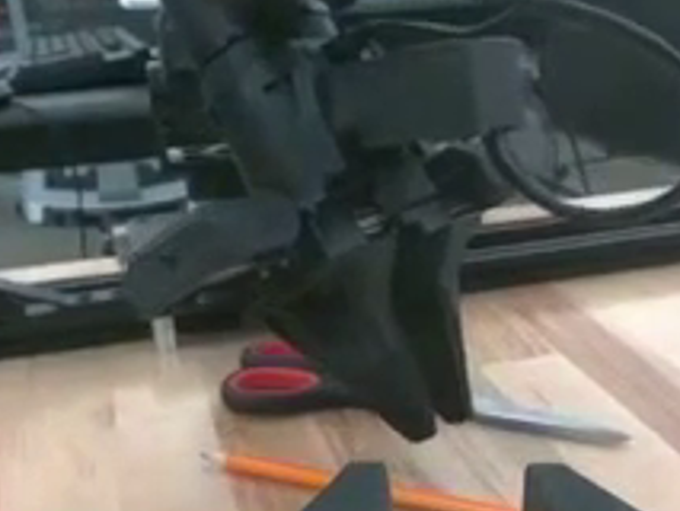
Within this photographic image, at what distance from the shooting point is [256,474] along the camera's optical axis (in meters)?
0.419

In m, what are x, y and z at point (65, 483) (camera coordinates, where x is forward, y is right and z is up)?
(0.423, -0.113, -0.094)

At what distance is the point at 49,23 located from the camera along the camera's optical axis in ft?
8.852

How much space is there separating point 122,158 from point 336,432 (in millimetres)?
658

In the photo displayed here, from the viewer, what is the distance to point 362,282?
1.172ft

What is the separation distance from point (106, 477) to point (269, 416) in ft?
0.270

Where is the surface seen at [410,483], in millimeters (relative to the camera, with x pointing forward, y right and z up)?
(404, 28, -90)

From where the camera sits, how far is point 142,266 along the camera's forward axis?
33.5 centimetres

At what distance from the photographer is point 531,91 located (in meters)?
0.365

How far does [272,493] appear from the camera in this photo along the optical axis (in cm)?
40.6

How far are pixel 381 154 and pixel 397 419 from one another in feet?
0.316

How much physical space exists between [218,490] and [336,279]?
0.371 ft

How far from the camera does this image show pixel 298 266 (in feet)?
1.118

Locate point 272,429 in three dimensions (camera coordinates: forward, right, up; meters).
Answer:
(0.460, -0.030, -0.078)

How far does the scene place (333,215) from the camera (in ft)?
1.185

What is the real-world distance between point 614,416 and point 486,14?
0.184m

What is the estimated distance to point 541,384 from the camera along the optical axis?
1.595 feet
